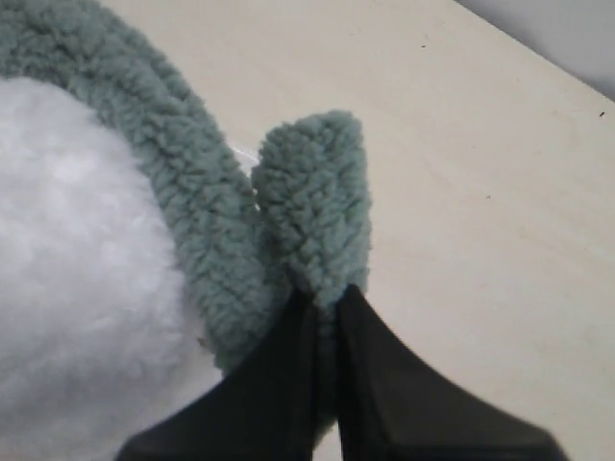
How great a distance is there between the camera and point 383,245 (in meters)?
0.327

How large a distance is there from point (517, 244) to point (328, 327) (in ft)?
0.997

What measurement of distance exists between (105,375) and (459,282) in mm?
270

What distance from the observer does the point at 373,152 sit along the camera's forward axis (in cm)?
34.6

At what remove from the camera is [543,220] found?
38.3 cm

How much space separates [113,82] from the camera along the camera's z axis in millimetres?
127

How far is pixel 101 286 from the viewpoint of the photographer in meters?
0.120

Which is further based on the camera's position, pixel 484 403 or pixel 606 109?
pixel 606 109

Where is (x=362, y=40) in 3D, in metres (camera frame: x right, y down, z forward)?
(0.044, -0.133, 0.372)

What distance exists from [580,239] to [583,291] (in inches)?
1.71

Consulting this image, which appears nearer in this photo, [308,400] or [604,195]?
[308,400]

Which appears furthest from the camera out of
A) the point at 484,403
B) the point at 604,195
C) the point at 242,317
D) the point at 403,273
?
the point at 604,195

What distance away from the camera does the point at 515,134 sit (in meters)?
0.401

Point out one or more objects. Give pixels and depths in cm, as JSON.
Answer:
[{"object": "scarf", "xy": [317, 192], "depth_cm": 11.1}]

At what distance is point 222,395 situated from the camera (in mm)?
70

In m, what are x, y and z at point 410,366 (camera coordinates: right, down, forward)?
(0.017, 0.025, 0.078)

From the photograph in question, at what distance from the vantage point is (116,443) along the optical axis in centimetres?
13.2

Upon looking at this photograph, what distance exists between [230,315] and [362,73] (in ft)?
0.930
